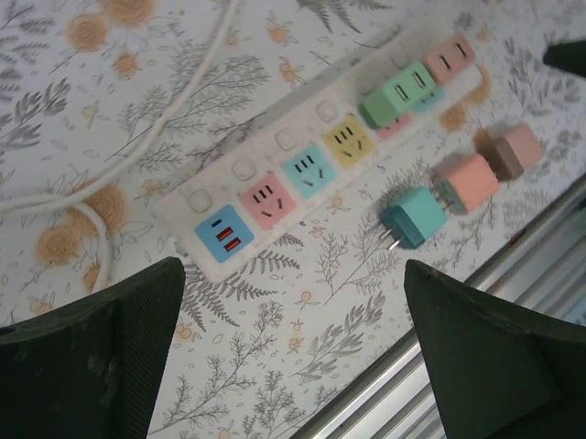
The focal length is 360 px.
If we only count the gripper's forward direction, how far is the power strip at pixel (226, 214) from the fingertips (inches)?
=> Roughly 3.9 in.
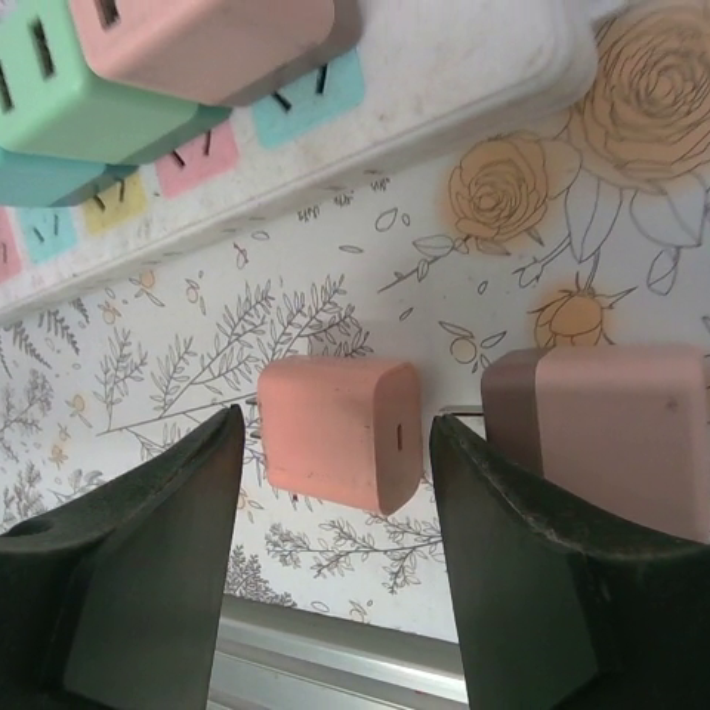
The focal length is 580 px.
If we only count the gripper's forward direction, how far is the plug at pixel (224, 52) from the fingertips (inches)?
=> Roughly 1.4 in.
